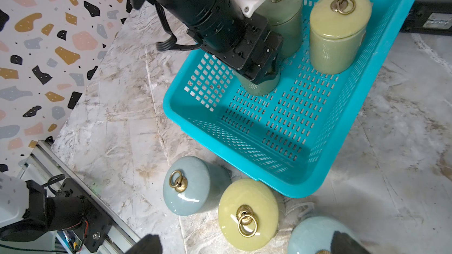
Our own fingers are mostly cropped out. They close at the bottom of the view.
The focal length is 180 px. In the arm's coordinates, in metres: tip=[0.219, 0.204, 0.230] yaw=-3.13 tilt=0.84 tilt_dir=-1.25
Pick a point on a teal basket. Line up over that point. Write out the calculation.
Teal basket: at (278, 135)
Where the gripper would land: (291, 218)
Offset right in the image ≈ -0.013 m
Offset up in the image ≈ 0.129 m
Image right, in the arm's axes = (cos(yaw), sin(yaw)) = (cos(-3.13), sin(-3.13)) = (-1.000, -0.012)
Image up, in the arm's axes = (-sin(yaw), cos(yaw)) = (0.012, -1.000)
Move = offset right · image right + offset up · image up = -0.013 · (-1.000, -0.012) + 0.129 · (0.012, -1.000) = (0.015, -0.129) m
Goal = tip + move = (0.219, 0.204) + (0.015, -0.129) = (0.234, 0.075) m
Length of the move = √(0.015² + (-0.129)²) = 0.130 m
Lined up to begin with (within 0.02 m)? 0.130 ≥ 0.02, so no
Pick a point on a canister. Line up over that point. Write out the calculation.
Canister: at (341, 12)
Where the gripper would land: (291, 218)
Offset right in the image ≈ 0.094 m
Offset up in the image ≈ 0.246 m
Image right, in the arm's axes = (cos(yaw), sin(yaw)) = (cos(-3.13), sin(-3.13)) = (-1.000, -0.012)
Image up, in the arm's axes = (-sin(yaw), cos(yaw)) = (0.012, -1.000)
Move = offset right · image right + offset up · image up = 0.094 · (-1.000, -0.012) + 0.246 · (0.012, -1.000) = (-0.091, -0.247) m
Goal = tip + move = (0.219, 0.204) + (-0.091, -0.247) = (0.128, -0.043) m
Length of the move = √((-0.091)² + (-0.247)²) = 0.263 m
Lined up to begin with (within 0.02 m)? 0.263 ≥ 0.02, so no
